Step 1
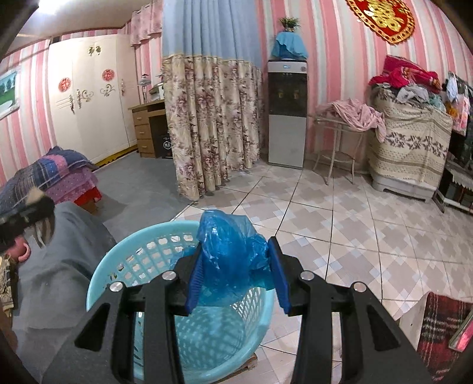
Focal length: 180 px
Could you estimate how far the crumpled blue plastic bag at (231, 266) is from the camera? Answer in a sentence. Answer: In camera coordinates, the crumpled blue plastic bag at (231, 266) has a depth of 0.09 m.
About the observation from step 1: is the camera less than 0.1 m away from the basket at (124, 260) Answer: no
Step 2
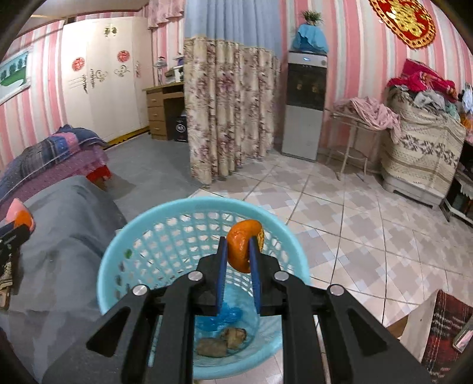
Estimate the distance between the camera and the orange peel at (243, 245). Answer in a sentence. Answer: From the viewpoint of this photo, the orange peel at (243, 245) is 0.11 m away.
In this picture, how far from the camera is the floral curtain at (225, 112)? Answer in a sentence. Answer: From the viewpoint of this photo, the floral curtain at (225, 112) is 1.04 m away.
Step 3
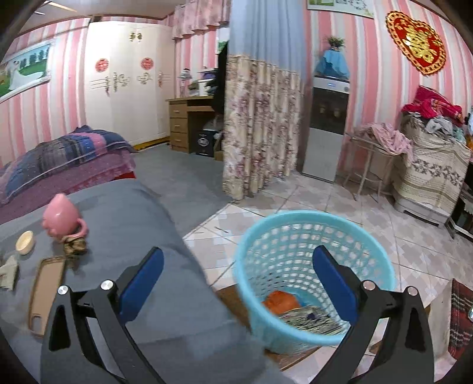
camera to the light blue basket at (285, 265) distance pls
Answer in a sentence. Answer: The light blue basket at (285, 265) is at a depth of 0.37 m.
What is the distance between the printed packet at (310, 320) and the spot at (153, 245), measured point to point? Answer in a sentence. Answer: A straight line from the printed packet at (310, 320) to the spot at (153, 245) would be 0.31 m long.
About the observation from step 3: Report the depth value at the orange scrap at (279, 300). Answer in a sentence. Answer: By my estimate, the orange scrap at (279, 300) is 0.35 m from the camera.
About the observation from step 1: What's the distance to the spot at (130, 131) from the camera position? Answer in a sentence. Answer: The camera sees the spot at (130, 131) at a depth of 2.51 m.
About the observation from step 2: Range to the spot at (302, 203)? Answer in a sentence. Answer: The spot at (302, 203) has a depth from the camera of 1.08 m.
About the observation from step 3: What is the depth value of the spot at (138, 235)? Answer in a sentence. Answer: The distance between the camera and the spot at (138, 235) comes out to 0.26 m.
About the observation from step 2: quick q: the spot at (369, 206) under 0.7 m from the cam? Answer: no
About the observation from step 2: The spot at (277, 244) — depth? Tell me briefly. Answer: The depth of the spot at (277, 244) is 0.24 m.
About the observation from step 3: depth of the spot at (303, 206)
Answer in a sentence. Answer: From the lens, the spot at (303, 206) is about 1.28 m away.
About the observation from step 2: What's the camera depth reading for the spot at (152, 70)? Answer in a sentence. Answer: The z-distance from the camera to the spot at (152, 70) is 2.28 m.
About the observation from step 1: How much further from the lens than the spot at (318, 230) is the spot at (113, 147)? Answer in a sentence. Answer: The additional distance from the camera to the spot at (113, 147), beyond the spot at (318, 230), is 1.38 m.
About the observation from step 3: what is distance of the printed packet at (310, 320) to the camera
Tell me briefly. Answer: The depth of the printed packet at (310, 320) is 0.26 m.
